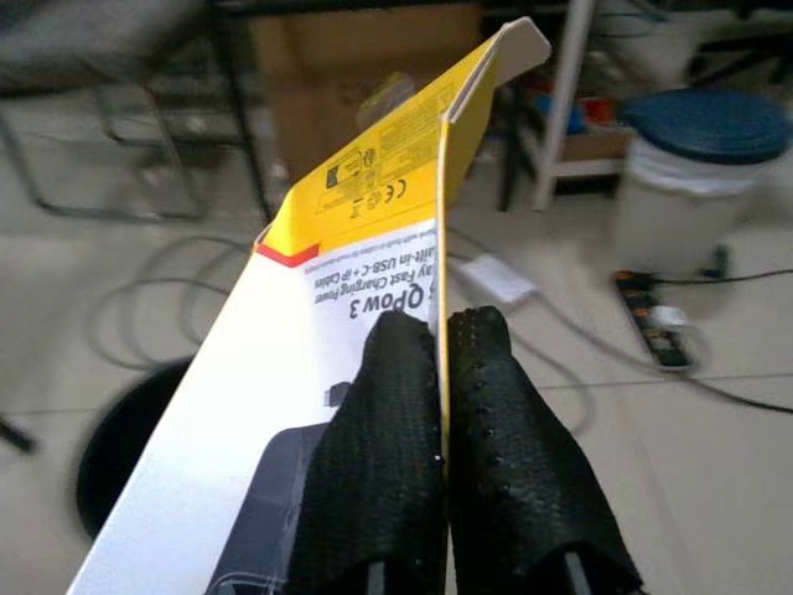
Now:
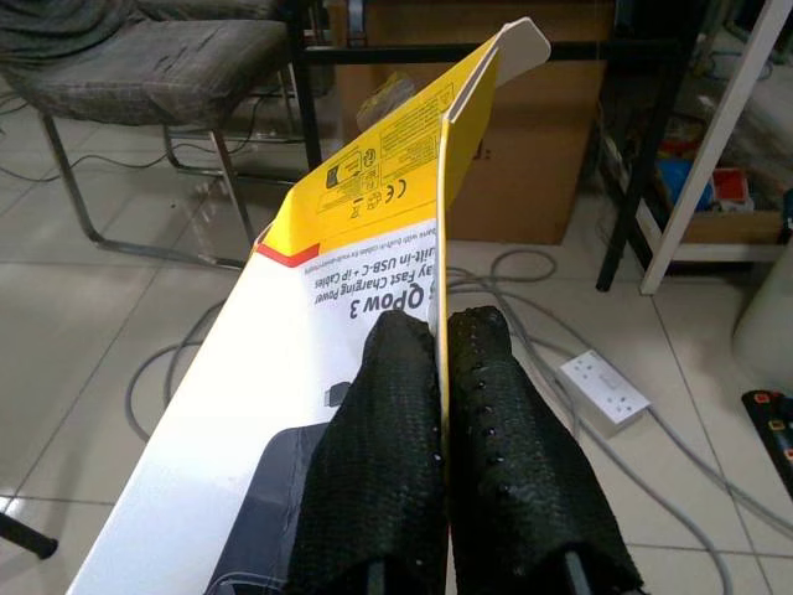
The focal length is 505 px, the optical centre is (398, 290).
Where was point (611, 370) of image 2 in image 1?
[505, 265]
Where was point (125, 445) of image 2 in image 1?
[91, 366]
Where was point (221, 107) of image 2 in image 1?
[148, 65]
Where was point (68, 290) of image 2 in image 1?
[22, 250]
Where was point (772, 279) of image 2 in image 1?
[624, 177]
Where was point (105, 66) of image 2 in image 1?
[37, 35]
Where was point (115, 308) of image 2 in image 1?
[70, 260]
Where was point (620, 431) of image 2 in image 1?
[513, 312]
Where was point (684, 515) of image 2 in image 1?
[561, 364]
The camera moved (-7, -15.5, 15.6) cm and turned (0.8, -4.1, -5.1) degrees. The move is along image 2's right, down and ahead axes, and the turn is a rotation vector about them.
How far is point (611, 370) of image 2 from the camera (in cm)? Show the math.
Same point in image 1: (505, 265)
Lens distortion: small
With the camera's turn undone = (505, 265) rotated by (-0.8, 4.1, 5.1) degrees = (545, 283)
Shift in y = 283 - 370 = -87 px
Pixels from centre = 283 - 290 = -7 px
Depth = (focal length * move down - pixels from centre * move ahead) / shift = (505 * (-15.5) - (-7) * 15.6) / (-87) = (-7827.5 - (-109.2)) / (-87) = -7718.3 / (-87) = 88.7 cm
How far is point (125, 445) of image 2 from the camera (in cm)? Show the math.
Same point in image 1: (91, 366)
Lens distortion: small
With the camera's turn undone = (91, 366) rotated by (-0.8, 4.1, 5.1) degrees = (132, 345)
Shift in y = 345 - 445 = -100 px
Pixels from centre = 345 - 290 = 55 px
Depth = (focal length * move down - pixels from centre * move ahead) / shift = (505 * (-15.5) - 55 * 15.6) / (-100) = (-7827.5 - 858) / (-100) = -8685.5 / (-100) = 86.9 cm
